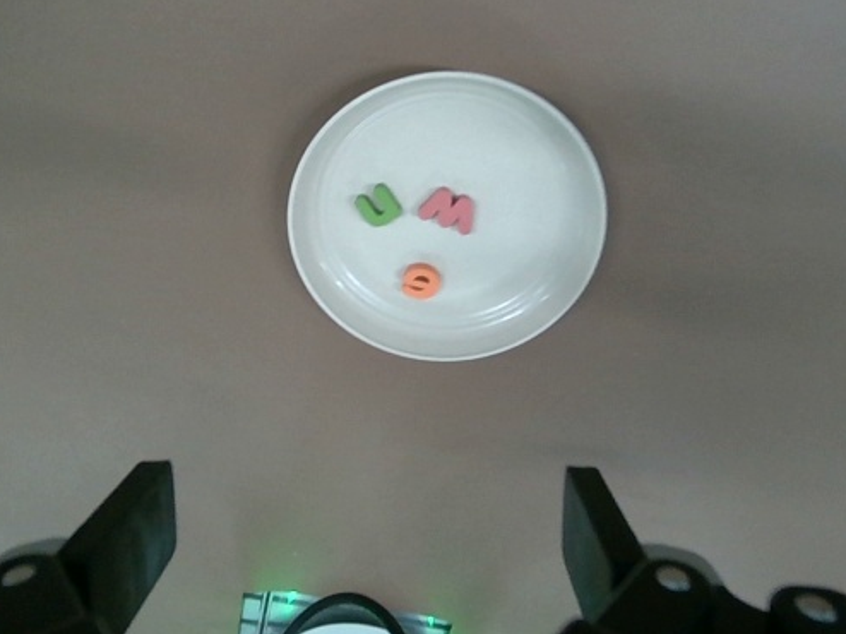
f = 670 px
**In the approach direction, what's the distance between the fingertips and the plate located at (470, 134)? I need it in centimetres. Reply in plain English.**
To be level with the plate located at (470, 134), the gripper must still advance 25.8 centimetres.

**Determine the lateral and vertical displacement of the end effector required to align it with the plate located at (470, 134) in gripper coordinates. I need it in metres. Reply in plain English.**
The alignment correction needed for the plate located at (470, 134) in the gripper frame is 0.045 metres right and 0.095 metres up.

